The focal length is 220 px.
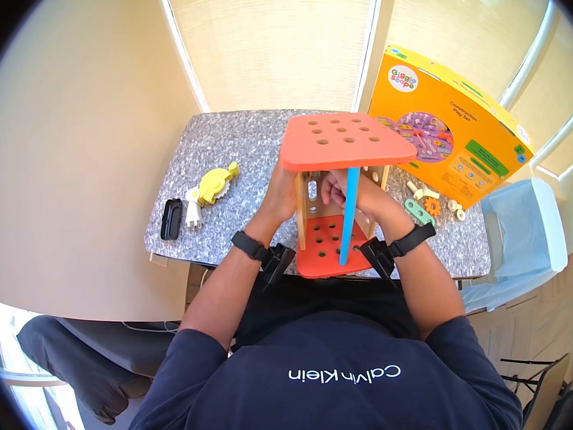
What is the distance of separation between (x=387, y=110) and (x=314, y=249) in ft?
1.148

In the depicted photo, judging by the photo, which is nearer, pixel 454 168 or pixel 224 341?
pixel 224 341

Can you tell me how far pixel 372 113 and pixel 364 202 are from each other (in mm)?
279

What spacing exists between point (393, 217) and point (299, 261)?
19.4cm

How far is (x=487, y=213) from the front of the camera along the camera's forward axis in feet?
2.257

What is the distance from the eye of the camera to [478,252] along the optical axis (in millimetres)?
432

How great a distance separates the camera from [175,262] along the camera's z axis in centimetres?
81.3

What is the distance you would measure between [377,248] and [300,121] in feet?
0.767

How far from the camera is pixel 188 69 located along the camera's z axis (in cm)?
78.9

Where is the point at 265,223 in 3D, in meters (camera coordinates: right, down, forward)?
(-0.032, 0.012, 0.330)

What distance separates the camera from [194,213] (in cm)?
48.9

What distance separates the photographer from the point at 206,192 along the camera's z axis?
50.5 cm

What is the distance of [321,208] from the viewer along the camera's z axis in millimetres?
476

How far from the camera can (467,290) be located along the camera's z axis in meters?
0.809

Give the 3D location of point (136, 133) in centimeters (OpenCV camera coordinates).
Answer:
(-65.8, -35.3, 74.5)

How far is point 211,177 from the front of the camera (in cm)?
51.6

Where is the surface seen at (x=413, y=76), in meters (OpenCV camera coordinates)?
(0.243, -0.272, 0.311)

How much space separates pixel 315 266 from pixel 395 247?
0.520 ft

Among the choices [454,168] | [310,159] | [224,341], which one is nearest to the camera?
[310,159]

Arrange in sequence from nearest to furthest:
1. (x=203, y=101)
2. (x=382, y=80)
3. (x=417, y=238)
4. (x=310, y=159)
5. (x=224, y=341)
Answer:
(x=310, y=159) → (x=417, y=238) → (x=224, y=341) → (x=382, y=80) → (x=203, y=101)

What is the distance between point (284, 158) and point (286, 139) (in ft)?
0.146

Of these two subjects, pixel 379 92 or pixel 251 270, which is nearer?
pixel 251 270
